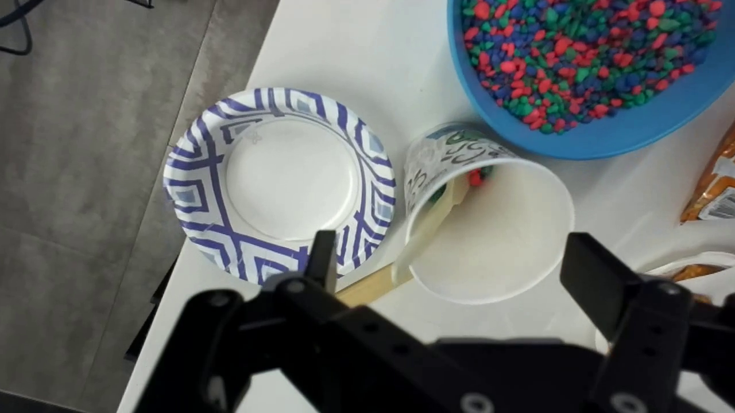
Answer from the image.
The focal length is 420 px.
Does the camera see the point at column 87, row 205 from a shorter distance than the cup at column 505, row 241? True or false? False.
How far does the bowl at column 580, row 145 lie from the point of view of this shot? 259 millimetres.
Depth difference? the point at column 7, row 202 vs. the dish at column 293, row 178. 952 millimetres.
